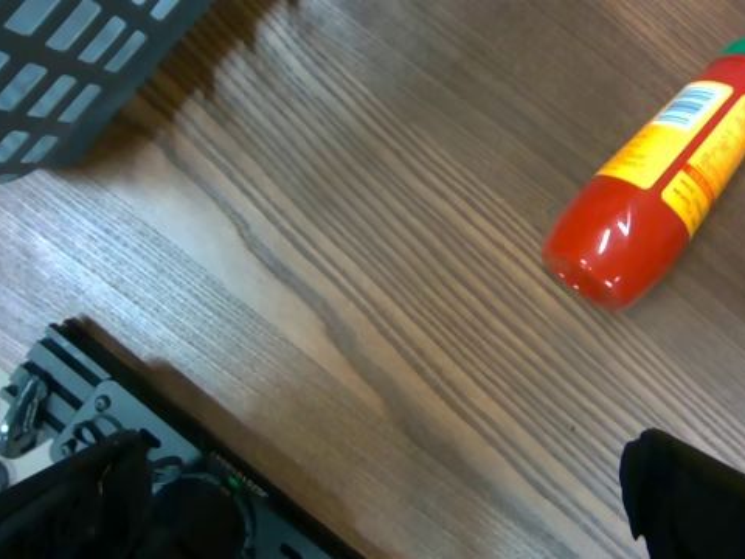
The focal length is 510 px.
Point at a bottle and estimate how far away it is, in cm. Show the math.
Location: (629, 224)
Endpoints: (652, 121), (725, 184)
Size in the image = sqrt((725 - 652)^2 + (184 - 121)^2) = 96 px
Actual size ≈ 4.9 cm
Distance from the camera = focal length * actual size / size in the image = 510 * 4.9 / 96 = 26.0 cm
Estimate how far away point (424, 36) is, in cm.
30.0
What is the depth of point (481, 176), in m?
0.31
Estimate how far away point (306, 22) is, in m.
0.30
